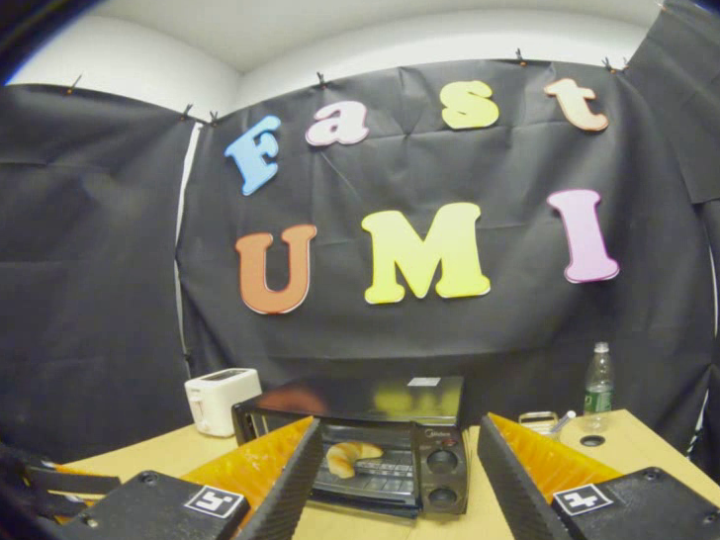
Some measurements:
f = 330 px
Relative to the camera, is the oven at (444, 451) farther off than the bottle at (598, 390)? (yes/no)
no

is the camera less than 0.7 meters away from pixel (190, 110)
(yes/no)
no

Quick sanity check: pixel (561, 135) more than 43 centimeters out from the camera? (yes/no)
yes

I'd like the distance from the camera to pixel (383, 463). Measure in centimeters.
That's 42.2 centimeters.

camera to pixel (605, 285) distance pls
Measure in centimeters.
65.7 centimeters from the camera.

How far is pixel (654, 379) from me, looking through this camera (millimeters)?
518 millimeters or so.

